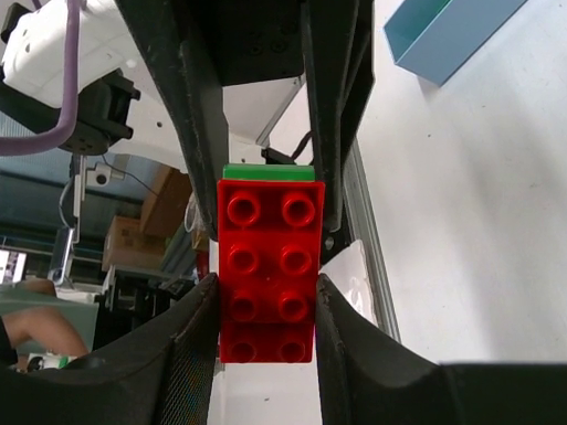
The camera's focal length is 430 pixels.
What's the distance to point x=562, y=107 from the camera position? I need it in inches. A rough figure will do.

15 in

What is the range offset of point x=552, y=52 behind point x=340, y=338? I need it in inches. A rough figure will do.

12 in

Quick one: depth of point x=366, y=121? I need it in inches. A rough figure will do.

26 in

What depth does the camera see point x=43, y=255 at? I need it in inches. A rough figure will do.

161 in

